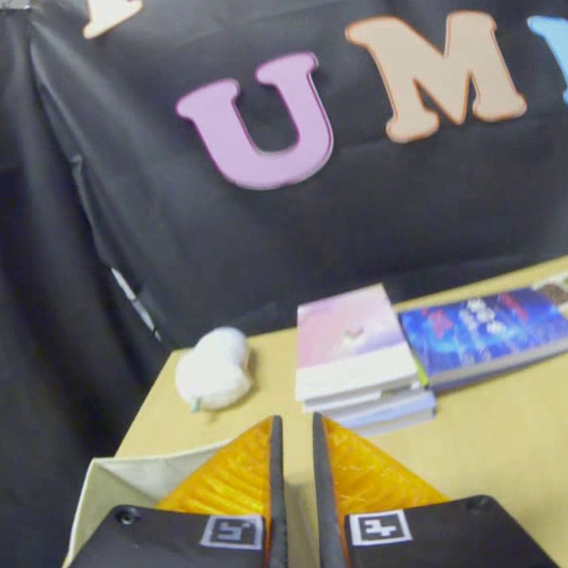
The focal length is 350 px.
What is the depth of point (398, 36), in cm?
50.8
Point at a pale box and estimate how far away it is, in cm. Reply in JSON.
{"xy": [128, 489], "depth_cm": 31.8}
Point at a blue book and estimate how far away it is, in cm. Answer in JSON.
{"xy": [486, 332], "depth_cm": 47.2}
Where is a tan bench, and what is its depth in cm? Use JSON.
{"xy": [566, 436], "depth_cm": 31.1}
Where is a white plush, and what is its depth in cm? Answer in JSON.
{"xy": [214, 369], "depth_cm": 54.0}
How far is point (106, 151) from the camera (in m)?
0.690
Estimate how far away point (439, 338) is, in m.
0.485
